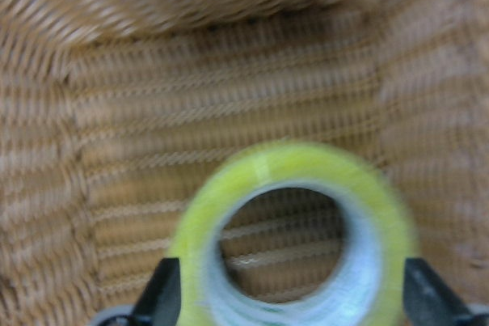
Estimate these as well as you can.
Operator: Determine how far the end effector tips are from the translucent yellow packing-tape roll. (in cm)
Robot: I'd put it at 6.8 cm.
